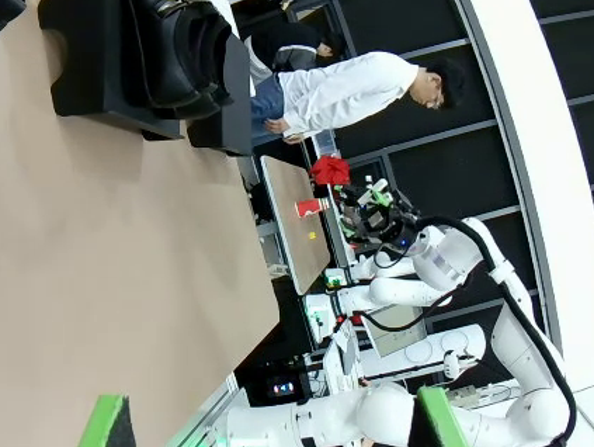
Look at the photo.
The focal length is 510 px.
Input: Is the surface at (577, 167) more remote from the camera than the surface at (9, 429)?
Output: yes
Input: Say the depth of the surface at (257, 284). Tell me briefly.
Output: It's about 43.1 inches away.
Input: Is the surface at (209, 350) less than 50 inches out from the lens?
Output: yes
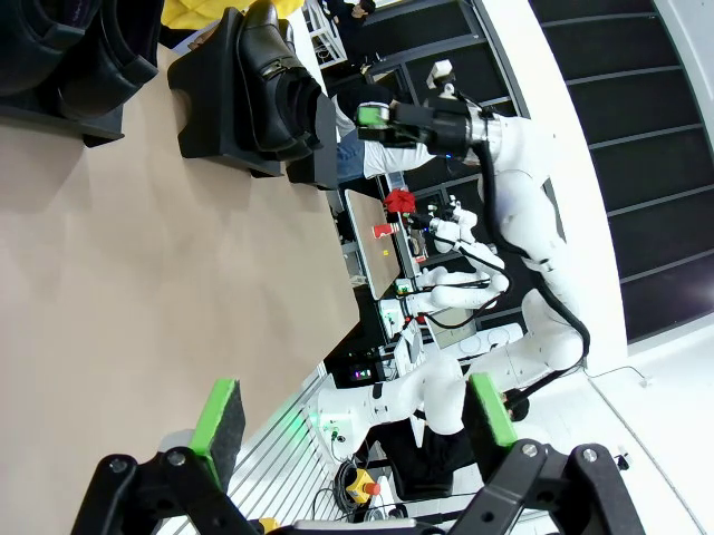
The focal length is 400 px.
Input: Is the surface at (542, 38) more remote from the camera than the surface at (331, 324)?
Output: yes
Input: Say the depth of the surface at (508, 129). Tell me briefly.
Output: It's about 22.4 inches away.
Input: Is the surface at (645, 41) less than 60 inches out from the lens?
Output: no
